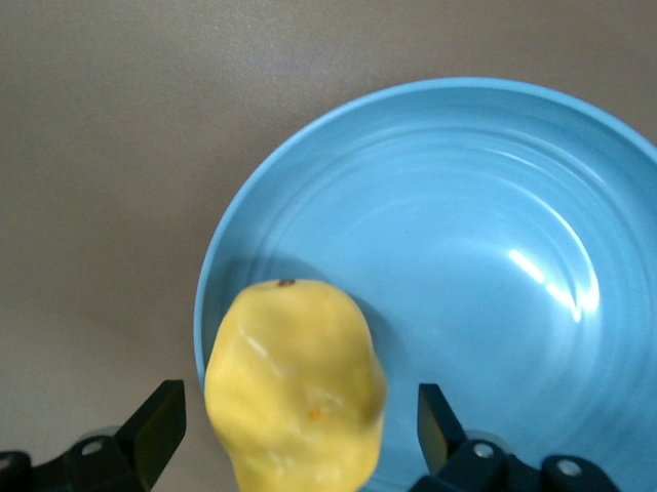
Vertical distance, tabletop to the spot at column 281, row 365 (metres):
0.06
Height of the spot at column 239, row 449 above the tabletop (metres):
0.06
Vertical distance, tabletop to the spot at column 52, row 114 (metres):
0.00
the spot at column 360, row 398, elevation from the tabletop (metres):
0.05
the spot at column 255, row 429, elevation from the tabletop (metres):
0.06
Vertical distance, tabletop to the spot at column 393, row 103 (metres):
0.02
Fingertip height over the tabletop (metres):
0.02
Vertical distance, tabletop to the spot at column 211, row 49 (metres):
0.00
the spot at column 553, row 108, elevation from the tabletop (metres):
0.02
